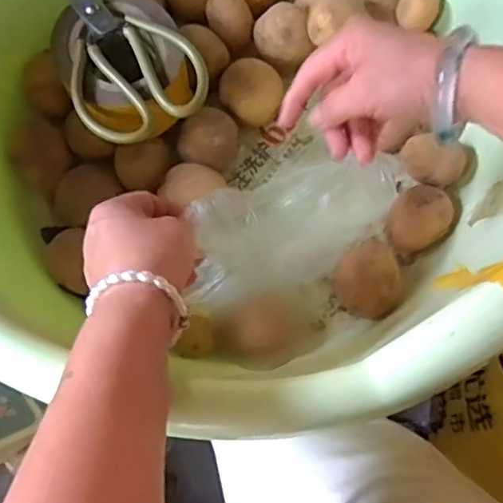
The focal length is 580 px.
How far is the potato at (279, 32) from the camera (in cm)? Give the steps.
Edges: (283, 1), (283, 70)
Real size: about 6.9 cm
Size in pixels = 70 - 1 = 69 px
Depth = focal length * real size / size in pixels = 580 * 6.9 / 69 = 58.0 cm
